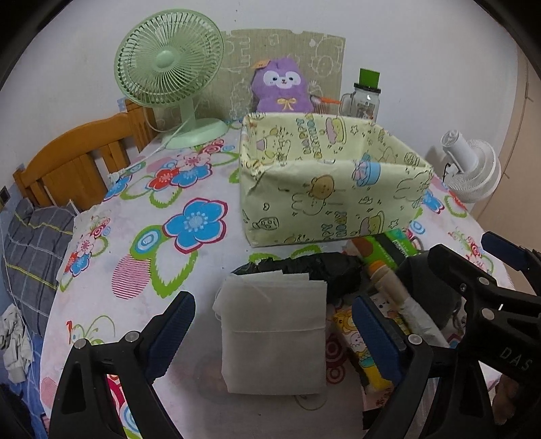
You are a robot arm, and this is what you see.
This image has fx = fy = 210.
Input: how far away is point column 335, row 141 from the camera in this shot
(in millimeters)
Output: 277 mm.
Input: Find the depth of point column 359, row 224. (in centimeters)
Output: 20.1 cm.
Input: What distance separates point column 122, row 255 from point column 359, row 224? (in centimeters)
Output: 27.7 cm.
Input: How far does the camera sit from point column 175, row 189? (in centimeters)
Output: 29.6 cm.
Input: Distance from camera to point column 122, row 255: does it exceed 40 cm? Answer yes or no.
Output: No.
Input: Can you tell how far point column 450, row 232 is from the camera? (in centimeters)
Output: 23.5 cm.
